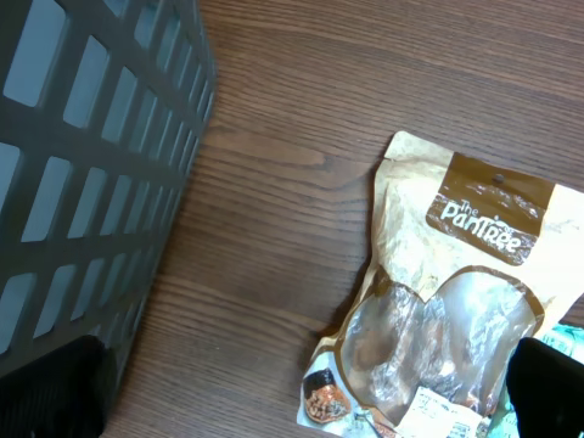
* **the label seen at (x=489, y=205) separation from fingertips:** 21 centimetres
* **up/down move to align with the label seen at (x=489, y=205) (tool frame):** down by 3 centimetres
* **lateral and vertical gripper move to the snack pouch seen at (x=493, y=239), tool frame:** right by 13 centimetres; down by 5 centimetres
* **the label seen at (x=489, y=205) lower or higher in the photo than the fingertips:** higher
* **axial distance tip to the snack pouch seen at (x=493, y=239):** 16 centimetres
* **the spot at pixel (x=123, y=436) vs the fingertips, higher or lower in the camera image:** lower
